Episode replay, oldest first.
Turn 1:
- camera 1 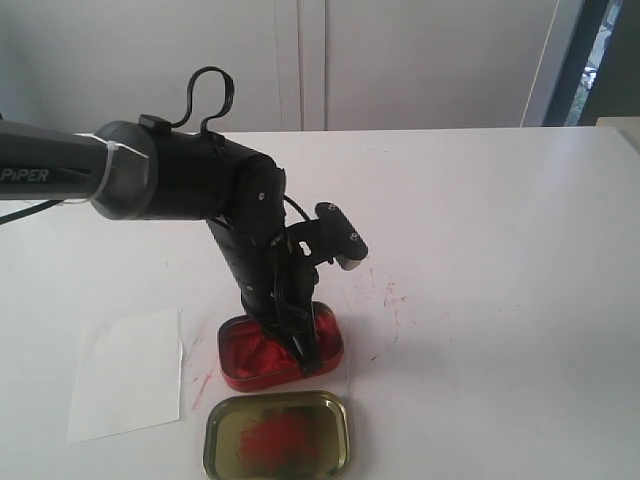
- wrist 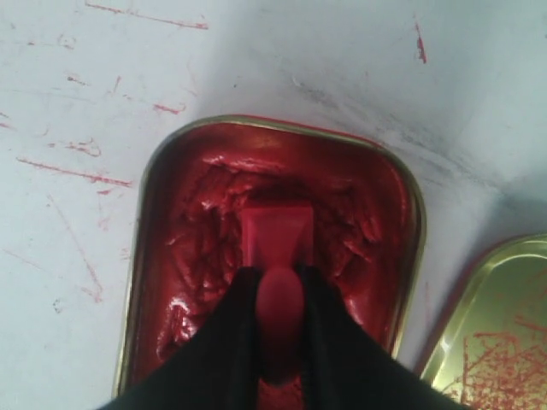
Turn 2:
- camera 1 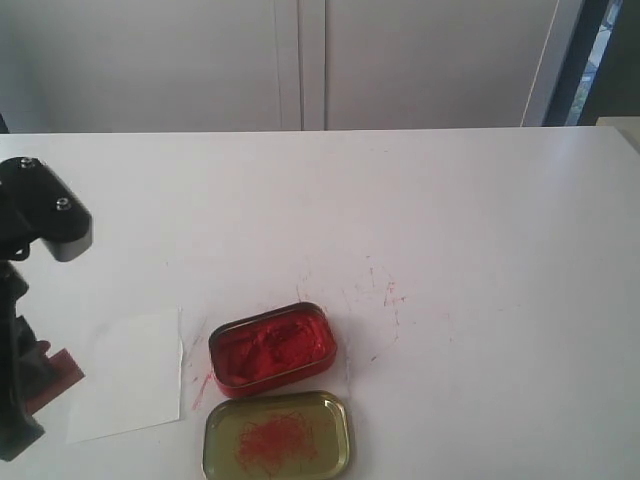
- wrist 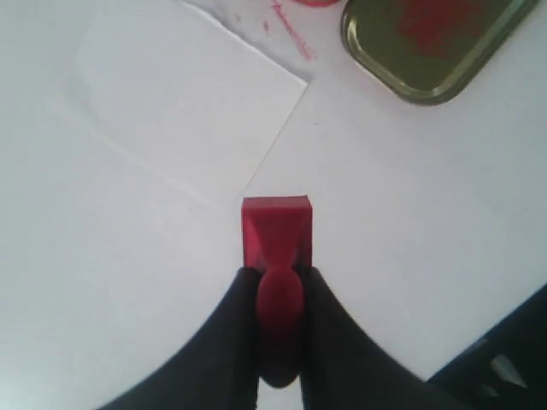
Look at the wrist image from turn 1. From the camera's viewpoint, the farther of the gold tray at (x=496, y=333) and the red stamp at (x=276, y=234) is the gold tray.
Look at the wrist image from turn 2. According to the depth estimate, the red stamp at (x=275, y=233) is 111 mm from the camera.
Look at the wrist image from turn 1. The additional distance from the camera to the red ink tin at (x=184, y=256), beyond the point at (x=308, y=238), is 22 mm.
